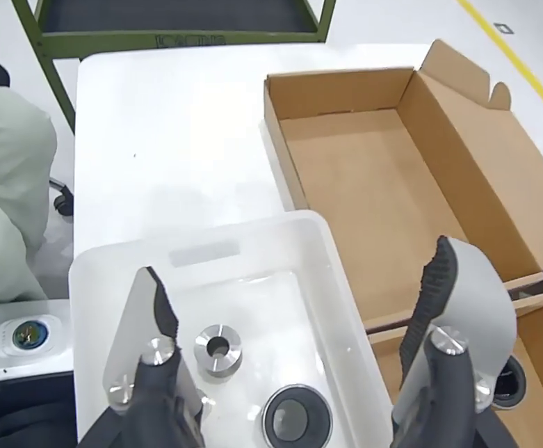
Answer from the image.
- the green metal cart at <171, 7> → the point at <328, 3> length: 0.418 meters.
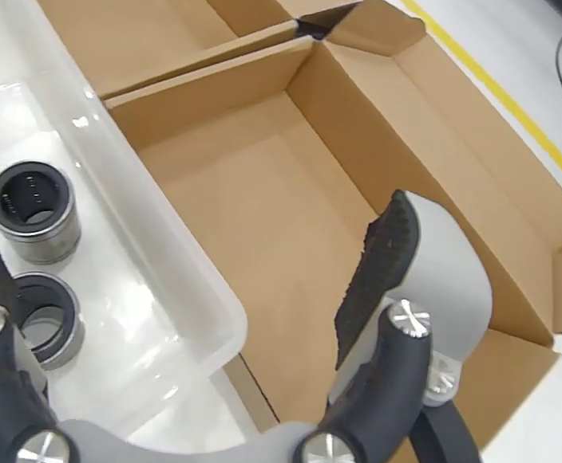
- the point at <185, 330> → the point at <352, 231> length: 0.180 meters.
